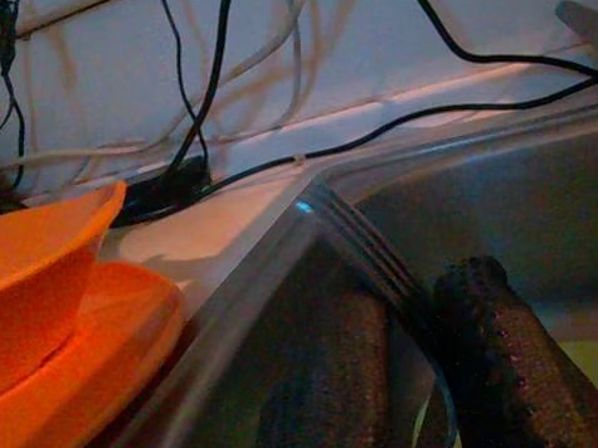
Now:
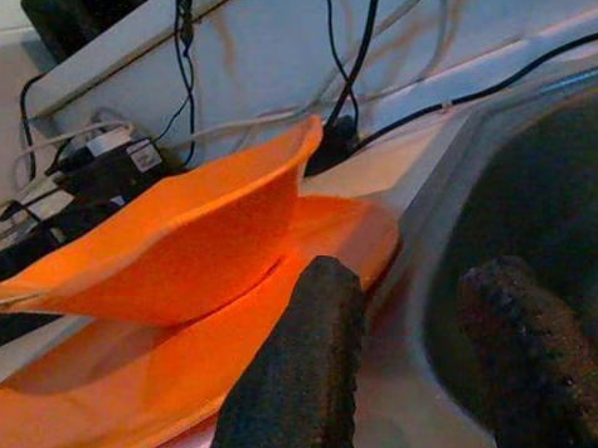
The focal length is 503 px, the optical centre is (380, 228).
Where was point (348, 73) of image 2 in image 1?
[196, 115]
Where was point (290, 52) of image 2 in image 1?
[137, 83]
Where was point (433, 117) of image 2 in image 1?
[287, 169]
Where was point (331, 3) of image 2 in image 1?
[181, 40]
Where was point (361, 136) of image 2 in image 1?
[214, 179]
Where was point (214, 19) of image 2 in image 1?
[51, 35]
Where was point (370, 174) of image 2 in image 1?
[206, 231]
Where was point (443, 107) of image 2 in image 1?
[296, 160]
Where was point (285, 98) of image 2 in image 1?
[130, 131]
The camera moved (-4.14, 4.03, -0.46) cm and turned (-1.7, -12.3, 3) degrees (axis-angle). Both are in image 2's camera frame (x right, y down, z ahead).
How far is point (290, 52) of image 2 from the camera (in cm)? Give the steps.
Match in image 1: (137, 83)
Lens distortion: small
With the camera's turn undone = (137, 83) rotated by (1.7, 12.3, -3) degrees = (251, 88)
Shift in x = 251 - 290 = -39 px
Pixels from centre = 251 - 380 = -129 px
Depth = (focal length * move right - pixels from centre * move ahead) / shift = (503 * (-4.14) - (-129) * (-0.46)) / (-39) = (-2082.42 - 59.34) / (-39) = -2141.76 / (-39) = 54.9 cm
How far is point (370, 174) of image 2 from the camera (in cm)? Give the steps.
Match in image 1: (206, 231)
Lens distortion: small
With the camera's turn undone = (206, 231) rotated by (1.7, 12.3, -3) degrees = (320, 222)
Shift in x = 320 - 370 = -50 px
Pixels from centre = 320 - 380 = -60 px
Depth = (focal length * move right - pixels from centre * move ahead) / shift = (503 * (-4.14) - (-60) * (-0.46)) / (-50) = (-2082.42 - 27.6) / (-50) = -2110.02 / (-50) = 42.2 cm
